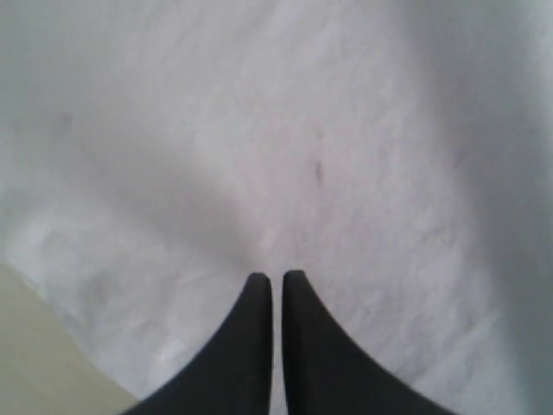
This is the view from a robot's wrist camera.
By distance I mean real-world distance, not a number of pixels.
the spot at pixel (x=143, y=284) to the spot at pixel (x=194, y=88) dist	3 inches.
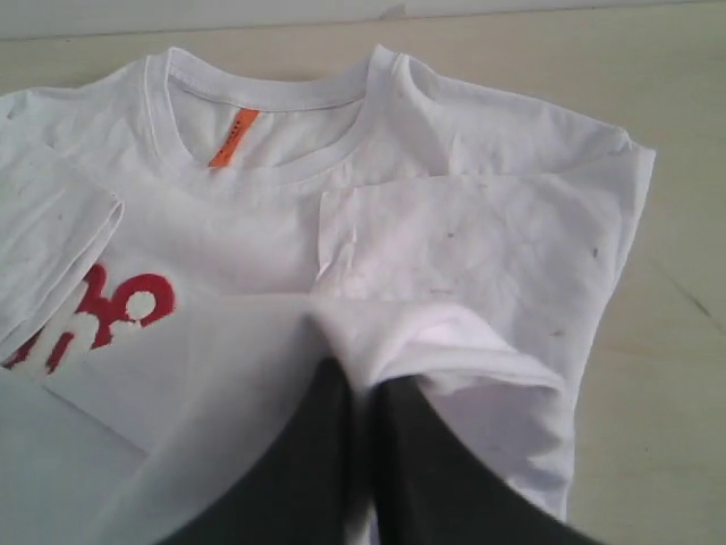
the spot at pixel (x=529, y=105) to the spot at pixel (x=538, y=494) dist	9 inches.
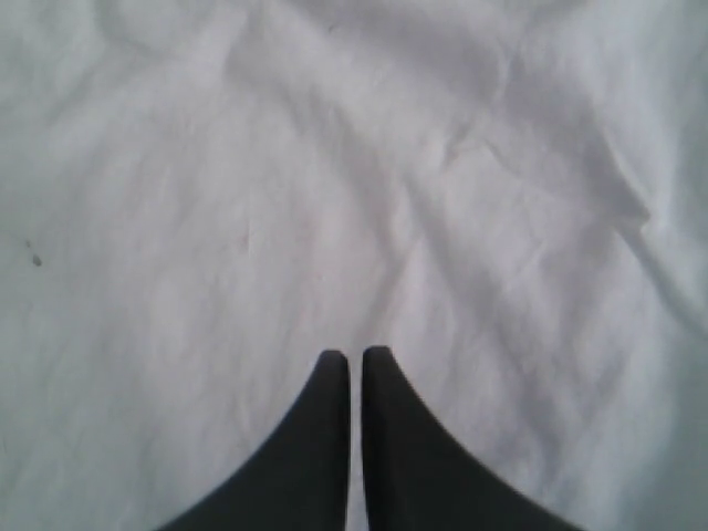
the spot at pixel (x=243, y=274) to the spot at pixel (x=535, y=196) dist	4 inches.
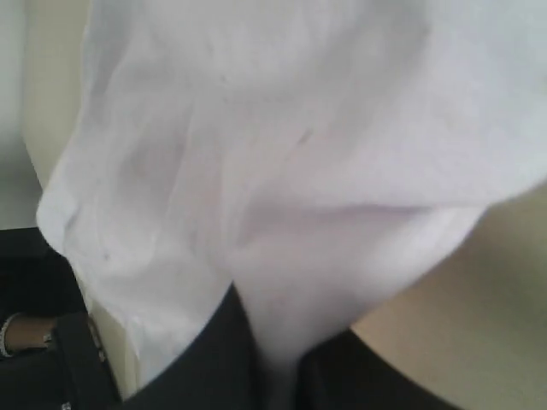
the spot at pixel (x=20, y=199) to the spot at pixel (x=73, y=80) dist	17 inches.
